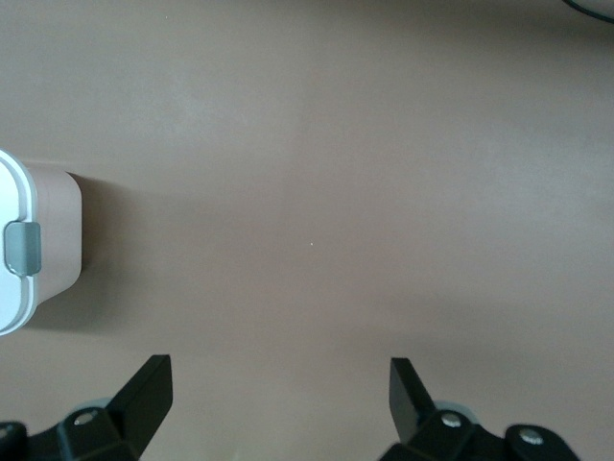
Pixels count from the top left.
how much to move the arm left or right and up or down so it lines up with the lid
(A) right: 30.1 cm; up: 3.3 cm
(B) left: 30.1 cm; up: 3.3 cm
(C) left: 30.1 cm; down: 3.3 cm
(D) right: 30.1 cm; down: 3.3 cm
B
fingertips to the lid, forward component along the tool axis only?
(A) 24.5 cm
(B) 12.5 cm
A
